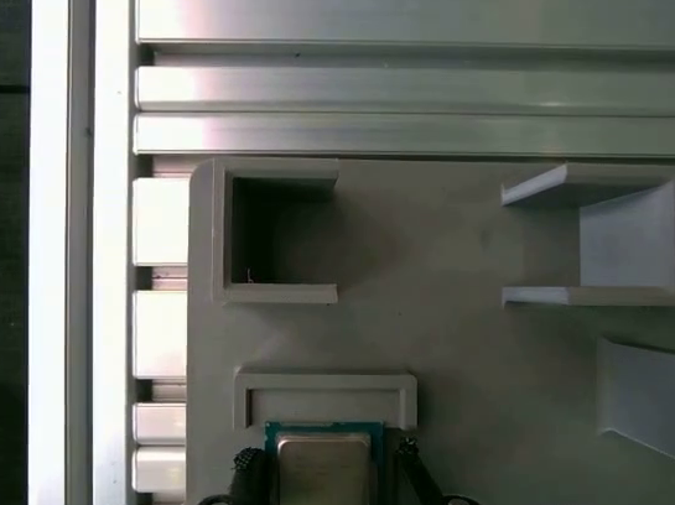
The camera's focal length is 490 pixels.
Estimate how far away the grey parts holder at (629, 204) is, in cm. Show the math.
Real size ≈ 3.8 cm
Opposite edges: (593, 165), (593, 305)
Size in pixels = 305 - 165 = 140 px
Depth = focal length * real size / size in pixels = 490 * 3.8 / 140 = 13.3 cm
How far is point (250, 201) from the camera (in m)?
0.162
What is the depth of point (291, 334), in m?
0.167
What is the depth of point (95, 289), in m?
0.175
